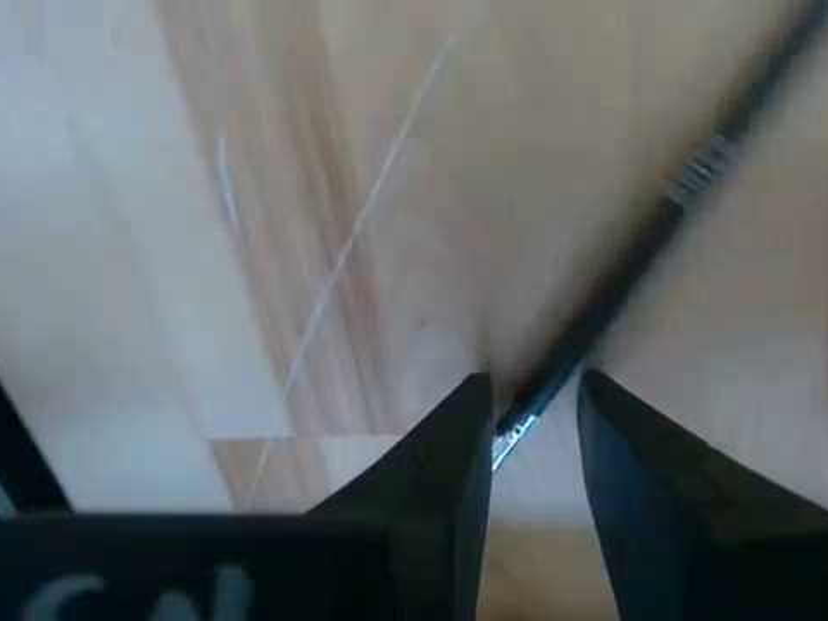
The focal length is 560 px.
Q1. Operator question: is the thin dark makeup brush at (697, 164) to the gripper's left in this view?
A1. No.

